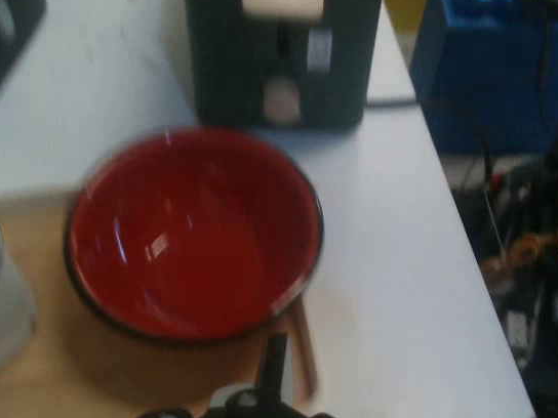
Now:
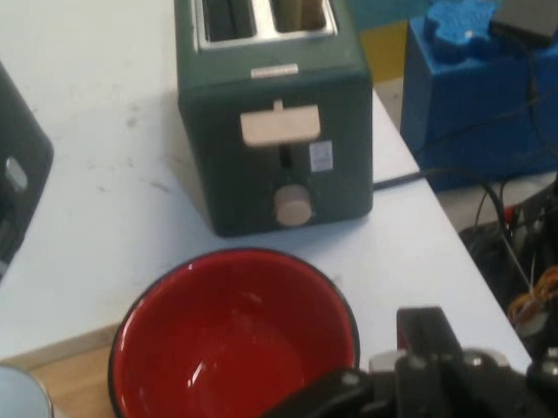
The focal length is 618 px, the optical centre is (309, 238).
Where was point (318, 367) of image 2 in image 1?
[278, 260]
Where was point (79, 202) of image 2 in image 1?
[64, 64]
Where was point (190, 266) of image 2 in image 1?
[166, 136]
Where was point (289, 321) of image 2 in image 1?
[258, 212]
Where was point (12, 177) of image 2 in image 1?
[0, 19]
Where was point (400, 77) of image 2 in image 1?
[416, 32]
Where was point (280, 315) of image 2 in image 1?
[250, 205]
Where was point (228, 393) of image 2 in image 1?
[184, 271]
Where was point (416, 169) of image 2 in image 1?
[413, 94]
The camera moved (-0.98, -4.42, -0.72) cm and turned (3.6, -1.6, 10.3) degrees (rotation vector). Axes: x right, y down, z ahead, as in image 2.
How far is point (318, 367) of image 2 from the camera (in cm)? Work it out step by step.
Same point in image 1: (278, 260)
Lens distortion: small
Without the rotation = (278, 260) rotated by (-3.6, 1.6, -10.3) degrees = (303, 302)
Disparity in y = 302 − 367 = -65 px
Pixels from centre = 302 − 238 = 64 px
Depth = (focal length × move down − pixels from centre × move ahead) ÷ disparity = (618 × (-4.42) − 64 × (-0.72)) ÷ (-65) = (-2731.56 − (-46.08)) ÷ (-65) = -2685.48 ÷ (-65) = 41.3 cm
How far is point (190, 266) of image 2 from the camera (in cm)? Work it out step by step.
Same point in image 1: (166, 136)
Lens distortion: small
Without the rotation = (166, 136) rotated by (-3.6, 1.6, -10.3) degrees = (173, 201)
Disparity in y = 201 − 266 = -65 px
Pixels from centre = 201 − 238 = -37 px
Depth = (focal length × move down − pixels from centre × move ahead) ÷ disparity = (618 × (-4.42) − (-37) × (-0.72)) ÷ (-65) = (-2731.56 − 26.64) ÷ (-65) = -2758.2 ÷ (-65) = 42.4 cm
